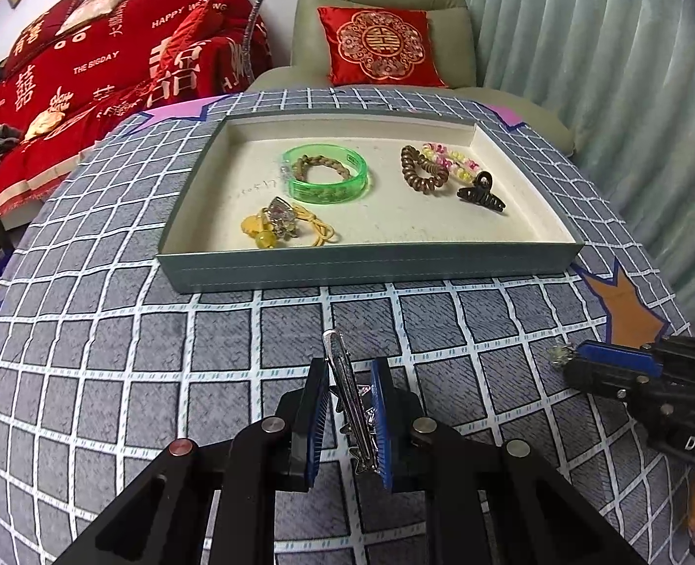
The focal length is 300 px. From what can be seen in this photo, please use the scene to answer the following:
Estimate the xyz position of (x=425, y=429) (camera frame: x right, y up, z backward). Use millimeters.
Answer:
(22, -41, -76)

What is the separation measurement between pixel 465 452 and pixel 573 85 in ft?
3.78

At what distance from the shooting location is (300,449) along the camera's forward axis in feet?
0.24

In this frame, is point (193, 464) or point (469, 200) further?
point (469, 200)

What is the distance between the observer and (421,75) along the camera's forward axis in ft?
2.80

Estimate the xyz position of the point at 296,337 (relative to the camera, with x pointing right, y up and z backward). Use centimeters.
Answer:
(-2.7, -2.9, -15.9)

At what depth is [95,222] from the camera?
211 mm

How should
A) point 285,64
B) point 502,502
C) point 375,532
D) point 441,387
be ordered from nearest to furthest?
point 502,502 → point 375,532 → point 441,387 → point 285,64

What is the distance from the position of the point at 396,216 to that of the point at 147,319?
7.35 inches

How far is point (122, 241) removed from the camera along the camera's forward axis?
196 mm

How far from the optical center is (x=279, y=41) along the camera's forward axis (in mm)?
1146

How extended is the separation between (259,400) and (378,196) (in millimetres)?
176

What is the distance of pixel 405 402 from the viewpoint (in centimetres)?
9.3

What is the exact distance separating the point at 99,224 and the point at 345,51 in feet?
3.13

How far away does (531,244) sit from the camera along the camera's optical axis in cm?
17.0

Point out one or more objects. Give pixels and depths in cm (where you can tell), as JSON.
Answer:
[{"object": "red cushion", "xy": [378, 48], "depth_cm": 80.2}, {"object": "long silver hair clip", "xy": [349, 395], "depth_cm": 11.8}, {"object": "checked tablecloth", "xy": [100, 346], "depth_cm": 14.0}, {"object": "grey tray", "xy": [372, 261], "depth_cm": 16.5}, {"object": "yellow bead charm", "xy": [273, 225], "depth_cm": 19.8}, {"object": "green bangle", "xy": [327, 173]}]

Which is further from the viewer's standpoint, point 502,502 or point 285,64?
point 285,64

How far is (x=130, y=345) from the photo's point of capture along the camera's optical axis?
14.5 centimetres
